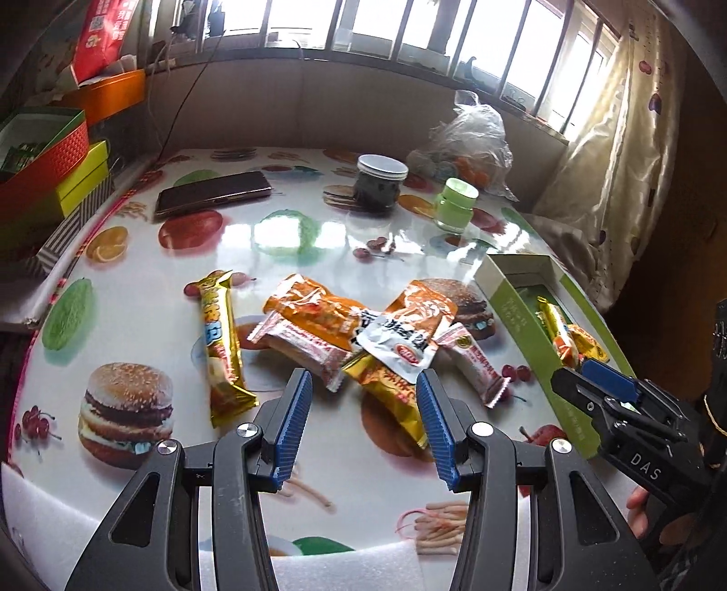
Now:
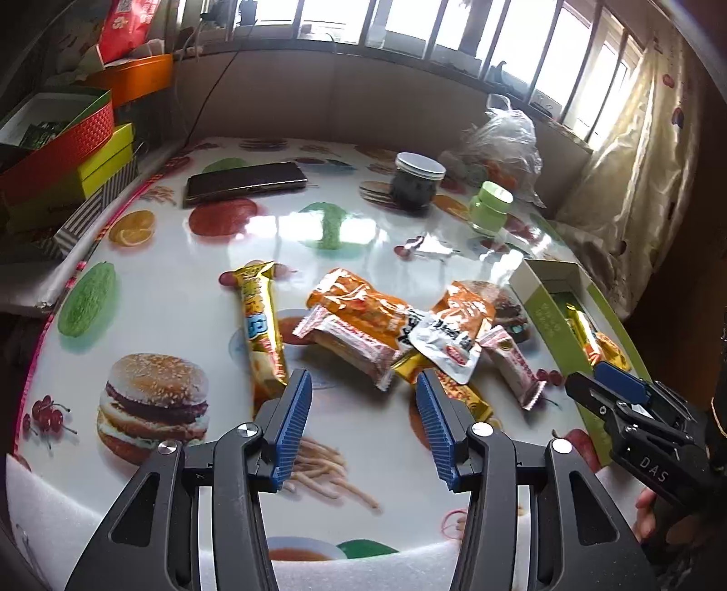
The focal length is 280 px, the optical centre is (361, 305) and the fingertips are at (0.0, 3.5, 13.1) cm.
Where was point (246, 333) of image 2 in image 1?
[205, 340]
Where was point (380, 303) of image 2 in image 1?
[333, 305]
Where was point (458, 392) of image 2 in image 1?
[409, 391]
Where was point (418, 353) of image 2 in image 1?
[368, 354]
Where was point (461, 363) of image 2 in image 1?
[414, 363]
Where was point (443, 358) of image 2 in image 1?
[394, 357]
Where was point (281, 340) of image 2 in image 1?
[237, 345]
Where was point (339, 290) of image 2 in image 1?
[294, 295]
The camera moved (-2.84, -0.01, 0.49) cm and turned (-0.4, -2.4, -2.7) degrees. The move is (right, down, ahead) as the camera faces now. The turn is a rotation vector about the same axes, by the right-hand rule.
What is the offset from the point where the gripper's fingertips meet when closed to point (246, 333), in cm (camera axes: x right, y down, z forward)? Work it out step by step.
In image 1: (205, 340)
Lens distortion: too large to triangulate
Depth ≈ 17.5 cm
Right of the camera ≈ -7.6 cm
Down from the camera ≈ 1.9 cm
Offset = (right, down, depth) - fingertips = (-7.6, 1.9, 17.5) - (0.0, 3.5, 13.1) = (-7.6, -1.6, 4.4) cm
Between the fingers? no
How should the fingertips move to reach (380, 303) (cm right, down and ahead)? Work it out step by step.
In image 1: (333, 305)
Lens distortion: small
With the camera's turn undone = (333, 305) rotated by (0.4, 2.4, 2.7) degrees = (345, 302)
Disparity in x = 345 - 380 = -35 px
Pixels from centre = 345 - 361 = -16 px
Depth = (focal length · move right - pixels from centre · move ahead) / disparity = (280 · (-2.84) - (-16) · 0.49) / (-35) = (-795.2 - (-7.84)) / (-35) = -787.36 / (-35) = 22.5 cm
Right of the camera = (x - centre x) · depth / focal length = (380 - 361) · 22.5 / 280 = 1.5 cm
Down from the camera = (y - centre y) · depth / focal length = (303 - 305) · 22.5 / 280 = -0.2 cm
Offset = (right, down, depth) - fingertips = (1.5, -0.2, 22.5) - (0.0, 3.5, 13.1) = (1.5, -3.7, 9.4) cm
Between the fingers? no
